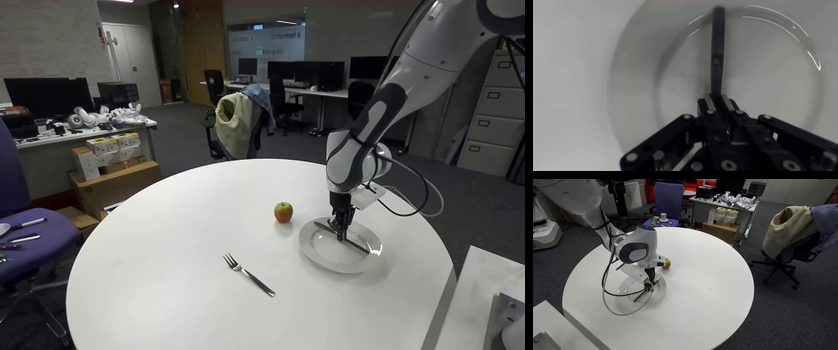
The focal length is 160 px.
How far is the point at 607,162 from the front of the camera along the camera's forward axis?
184 millimetres

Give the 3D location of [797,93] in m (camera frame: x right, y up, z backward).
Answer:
(0.119, -0.009, -0.170)

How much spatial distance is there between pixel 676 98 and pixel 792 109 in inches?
4.84

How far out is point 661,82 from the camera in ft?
0.542

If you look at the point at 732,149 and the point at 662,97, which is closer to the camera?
the point at 732,149

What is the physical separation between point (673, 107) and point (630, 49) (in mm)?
71

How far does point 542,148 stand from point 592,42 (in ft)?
0.425

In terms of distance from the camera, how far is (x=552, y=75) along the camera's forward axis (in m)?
0.166

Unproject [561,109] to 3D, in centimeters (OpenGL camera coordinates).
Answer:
(-12.8, -2.6, -17.2)

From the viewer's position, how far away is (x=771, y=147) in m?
0.082

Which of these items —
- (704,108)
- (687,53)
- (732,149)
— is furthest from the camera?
(687,53)

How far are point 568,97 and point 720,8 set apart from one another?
0.573ft

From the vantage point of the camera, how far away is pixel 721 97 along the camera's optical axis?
0.525 feet

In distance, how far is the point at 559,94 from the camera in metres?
0.169

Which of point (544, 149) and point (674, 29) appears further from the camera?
point (544, 149)

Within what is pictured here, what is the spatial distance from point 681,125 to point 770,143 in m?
0.053

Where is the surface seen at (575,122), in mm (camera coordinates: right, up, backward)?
(-116, -40, -175)

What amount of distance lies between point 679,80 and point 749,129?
0.285 feet

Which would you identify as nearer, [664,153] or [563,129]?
[664,153]

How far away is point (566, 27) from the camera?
159mm

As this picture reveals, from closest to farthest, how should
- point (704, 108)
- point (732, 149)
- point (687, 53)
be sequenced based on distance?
point (732, 149) < point (704, 108) < point (687, 53)

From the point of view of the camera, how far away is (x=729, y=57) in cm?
16.3

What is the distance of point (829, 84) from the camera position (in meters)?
0.166
